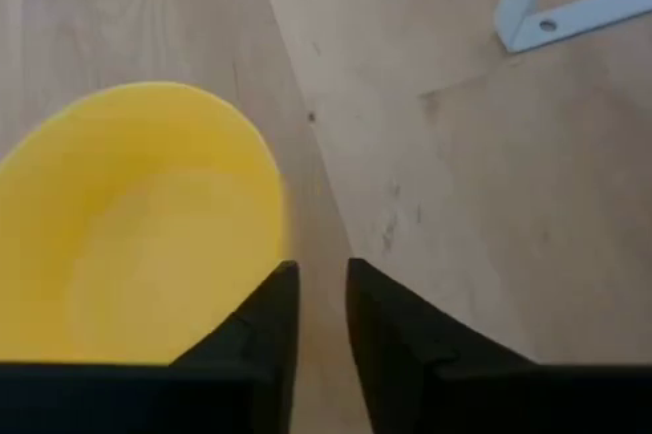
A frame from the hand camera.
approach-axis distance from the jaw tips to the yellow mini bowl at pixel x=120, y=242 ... 0.056 m
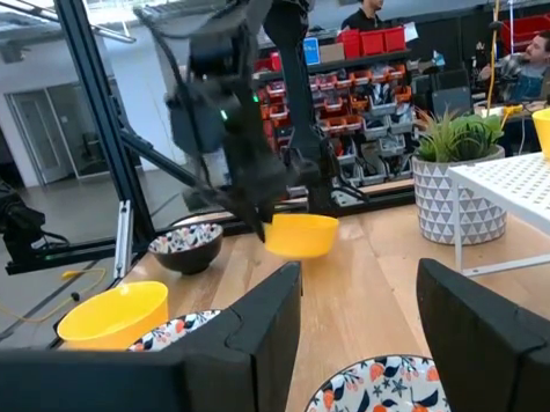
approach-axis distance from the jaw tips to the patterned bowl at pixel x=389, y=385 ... 0.110 m
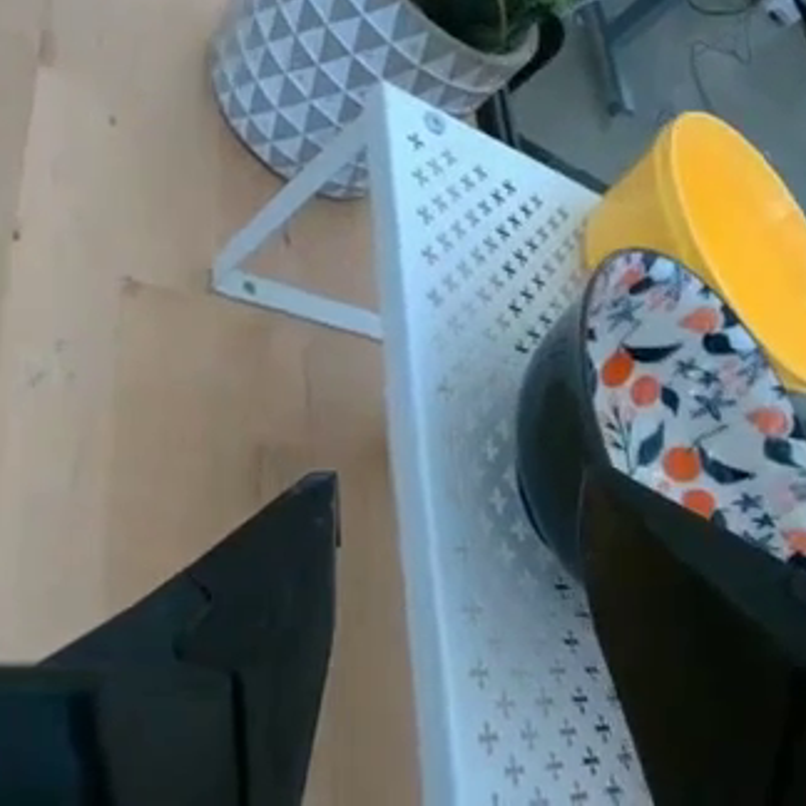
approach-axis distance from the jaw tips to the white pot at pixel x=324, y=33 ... 0.300 m
